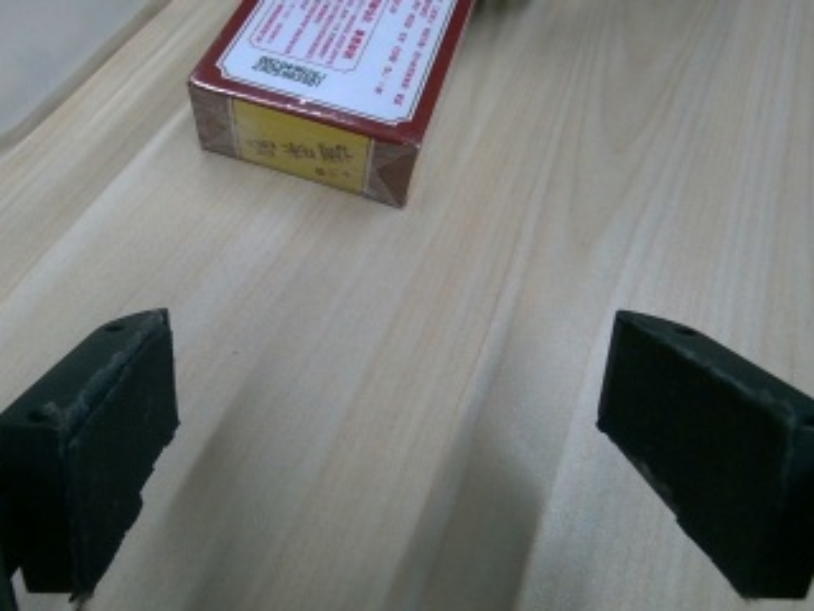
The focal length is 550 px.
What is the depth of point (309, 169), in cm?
14.8
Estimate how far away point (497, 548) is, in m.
0.113
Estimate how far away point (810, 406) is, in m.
0.063
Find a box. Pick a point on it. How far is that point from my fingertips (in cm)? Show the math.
Where the fingertips would meet: pixel (388, 342), depth: about 11.4 cm
Box: pixel (319, 72), depth: about 13.8 cm
Ahead = object depth - fingertip depth = 13.8 - 11.4 = 2.4 cm
Right of the fingertips: about -1.5 cm
Down from the fingertips: about -6.6 cm
Straight-line distance = sqrt(ahead^2 + right^2 + down^2) = sqrt(2.4^2 + (-1.5)^2 + (-6.6)^2) = 7.2 cm
